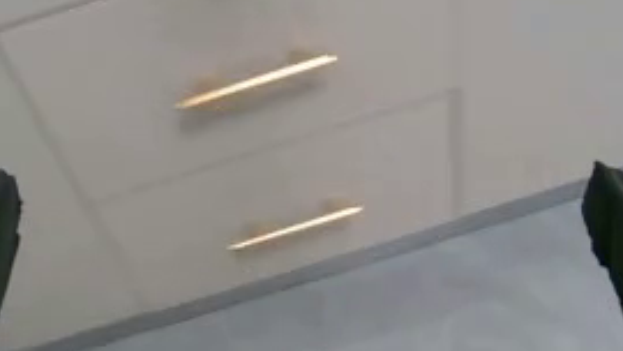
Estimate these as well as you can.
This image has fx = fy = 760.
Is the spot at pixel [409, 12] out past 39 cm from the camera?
yes
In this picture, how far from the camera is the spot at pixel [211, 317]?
100.5 cm
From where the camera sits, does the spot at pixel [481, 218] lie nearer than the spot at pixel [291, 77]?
no
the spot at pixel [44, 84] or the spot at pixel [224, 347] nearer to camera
the spot at pixel [44, 84]
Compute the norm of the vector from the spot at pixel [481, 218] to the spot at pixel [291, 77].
42.1 cm
